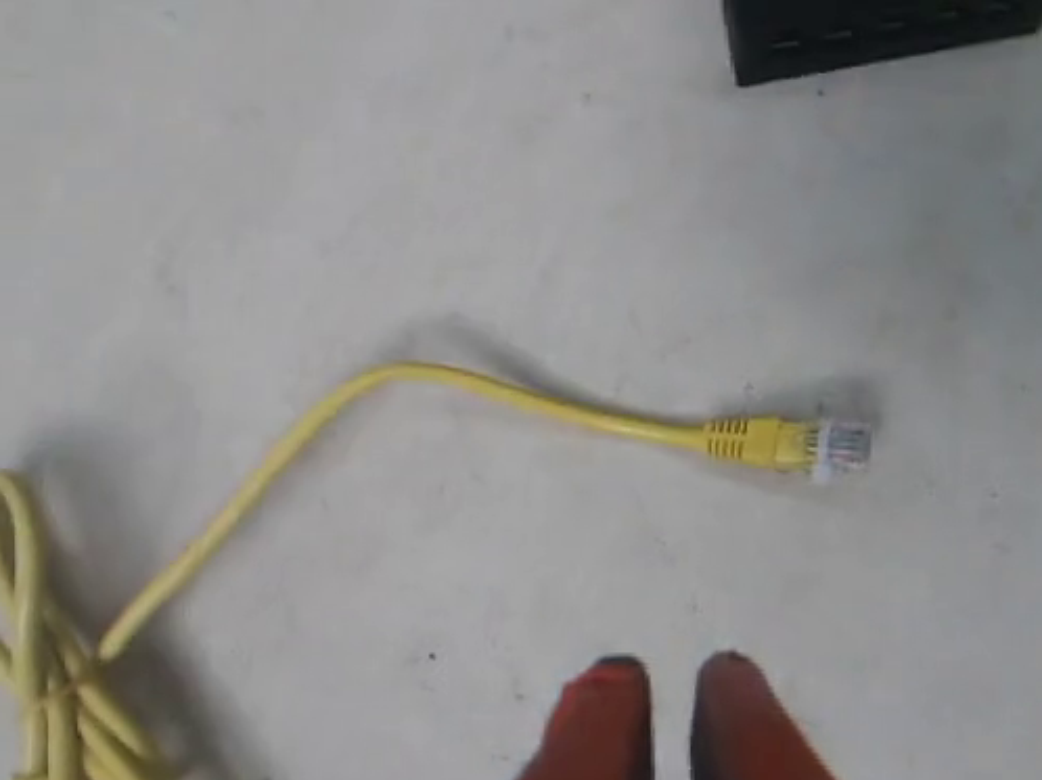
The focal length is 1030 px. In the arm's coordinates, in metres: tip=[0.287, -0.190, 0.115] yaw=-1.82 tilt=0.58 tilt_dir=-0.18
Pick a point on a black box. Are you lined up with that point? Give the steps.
Black box: at (781, 40)
Going straight down, the gripper lands at: (693, 706)
Gap right in the image ≈ 0.023 m
Gap up in the image ≈ 0.165 m
Image right, in the arm's axes = (cos(yaw), sin(yaw)) = (cos(-1.82), sin(-1.82)) = (-0.247, -0.969)
Image up, in the arm's axes = (-sin(yaw), cos(yaw)) = (0.969, -0.247)
Move = gap right * image right + gap up * image up = 0.023 * (-0.247, -0.969) + 0.165 * (0.969, -0.247) = (0.154, -0.063) m
Target = tip + move = (0.287, -0.190) + (0.154, -0.063) = (0.441, -0.253) m
Length of the move = sqrt(0.154^2 + (-0.063)^2) = 0.166 m
Lined up (within 0.02 m)? 0.166 >= 0.02, so no
